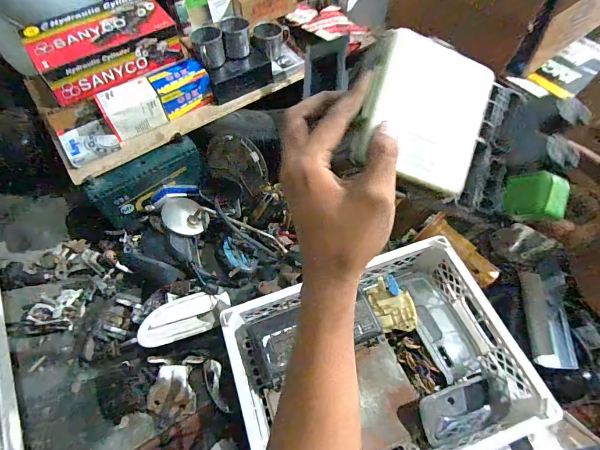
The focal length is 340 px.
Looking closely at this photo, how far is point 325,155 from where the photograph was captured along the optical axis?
23.6 cm

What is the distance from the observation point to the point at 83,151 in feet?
2.098

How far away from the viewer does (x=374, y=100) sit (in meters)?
0.247

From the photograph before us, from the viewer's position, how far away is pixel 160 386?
2.037ft

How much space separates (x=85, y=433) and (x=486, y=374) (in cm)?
71.5

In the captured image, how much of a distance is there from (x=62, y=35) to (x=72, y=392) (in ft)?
2.232

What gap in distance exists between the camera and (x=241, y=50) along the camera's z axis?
73.7 centimetres

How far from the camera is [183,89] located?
690 millimetres

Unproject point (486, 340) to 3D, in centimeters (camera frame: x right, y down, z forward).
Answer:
(32.0, 19.9, 60.7)

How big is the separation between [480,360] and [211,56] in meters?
0.786

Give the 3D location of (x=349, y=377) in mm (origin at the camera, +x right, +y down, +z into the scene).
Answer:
(34, 107, 244)

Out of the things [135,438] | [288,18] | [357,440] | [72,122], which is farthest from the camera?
[288,18]

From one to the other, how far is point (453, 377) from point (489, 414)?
6.9 cm

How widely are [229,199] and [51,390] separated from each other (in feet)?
1.674

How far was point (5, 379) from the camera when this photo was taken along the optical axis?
0.532 m

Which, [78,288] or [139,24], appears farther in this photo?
[78,288]

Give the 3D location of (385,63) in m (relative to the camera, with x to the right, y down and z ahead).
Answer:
(0.061, -0.116, 0.247)

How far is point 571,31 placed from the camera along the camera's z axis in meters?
0.716

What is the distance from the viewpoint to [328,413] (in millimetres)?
243

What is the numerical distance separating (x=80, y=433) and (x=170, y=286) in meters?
0.296

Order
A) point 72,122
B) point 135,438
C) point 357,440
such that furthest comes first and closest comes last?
point 72,122
point 135,438
point 357,440

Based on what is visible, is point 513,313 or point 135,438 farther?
point 513,313

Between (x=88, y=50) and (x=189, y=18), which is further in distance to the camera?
(x=189, y=18)
